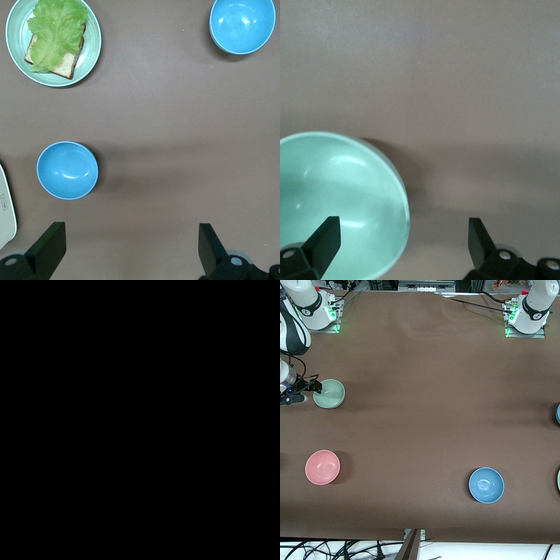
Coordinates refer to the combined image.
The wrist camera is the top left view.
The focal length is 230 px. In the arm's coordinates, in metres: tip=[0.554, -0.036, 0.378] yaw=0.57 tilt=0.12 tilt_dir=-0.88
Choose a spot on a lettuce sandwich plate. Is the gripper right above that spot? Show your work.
Lettuce sandwich plate: at (52, 42)
Spot straight below the gripper: (140, 135)
Offset right in the picture ≈ -0.177 m
Offset up in the picture ≈ 0.208 m
Picture right, in the arm's axes = (cos(yaw), sin(yaw)) = (cos(0.57), sin(0.57)) = (0.842, 0.540)
Picture up, in the arm's axes = (-sin(yaw), cos(yaw)) = (-0.540, 0.842)
Move = offset right · picture right + offset up · picture up = -0.177 · (0.842, 0.540) + 0.208 · (-0.540, 0.842) = (-0.261, 0.080) m
Goal = tip + move = (0.554, -0.036) + (-0.261, 0.080) = (0.293, 0.044) m
Distance to move = √((-0.261)² + 0.080²) = 0.273 m
Lined up (within 0.02 m)? 0.273 ≥ 0.02, so no
